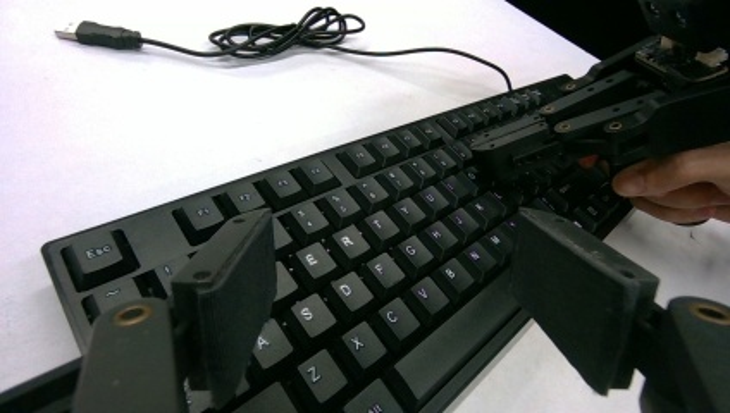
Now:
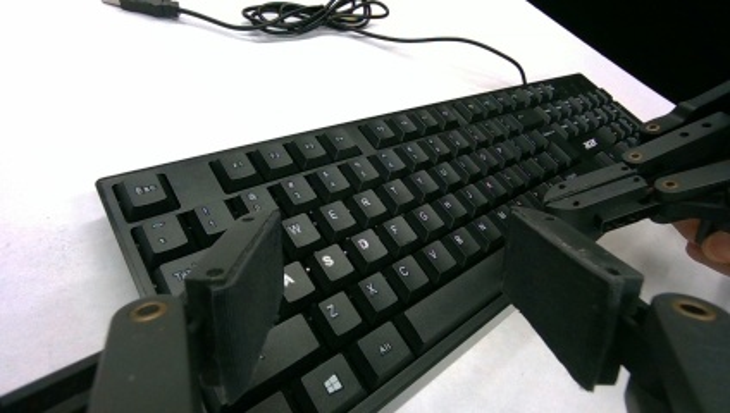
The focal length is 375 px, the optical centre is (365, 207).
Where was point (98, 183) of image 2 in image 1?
[45, 248]
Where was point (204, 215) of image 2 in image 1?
[165, 276]
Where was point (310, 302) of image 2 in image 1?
[288, 365]
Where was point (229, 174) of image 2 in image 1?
[194, 224]
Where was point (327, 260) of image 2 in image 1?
[306, 313]
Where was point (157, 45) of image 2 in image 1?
[118, 80]
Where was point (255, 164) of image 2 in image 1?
[223, 209]
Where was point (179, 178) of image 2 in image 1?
[138, 233]
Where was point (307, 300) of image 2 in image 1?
[285, 363]
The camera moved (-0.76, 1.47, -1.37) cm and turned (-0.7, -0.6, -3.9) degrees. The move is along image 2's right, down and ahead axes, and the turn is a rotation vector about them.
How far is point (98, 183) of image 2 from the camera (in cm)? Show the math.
In image 1: (45, 248)
Lens distortion: small
Without the rotation = (45, 248) rotated by (0.7, 0.6, 3.9) degrees = (50, 222)
Parallax in x = 50 - 98 = -48 px
Pixels from centre = 50 - 365 = -315 px
Depth = (focal length * move right - pixels from centre * move ahead) / parallax = (375 * (-0.76) - (-315) * (-1.37)) / (-48) = (-285 - 431.55) / (-48) = -716.55 / (-48) = 14.9 cm
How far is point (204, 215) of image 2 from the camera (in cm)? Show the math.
In image 1: (165, 276)
Lens distortion: small
Without the rotation = (165, 276) rotated by (0.7, 0.6, 3.9) degrees = (166, 257)
Parallax in y = 257 - 215 = 42 px
Pixels from centre = 257 - 207 = 50 px
Depth = (focal length * move down - pixels from centre * move ahead) / parallax = (375 * 1.47 - 50 * (-1.37)) / 42 = (551.25 - (-68.5)) / 42 = 619.75 / 42 = 14.8 cm
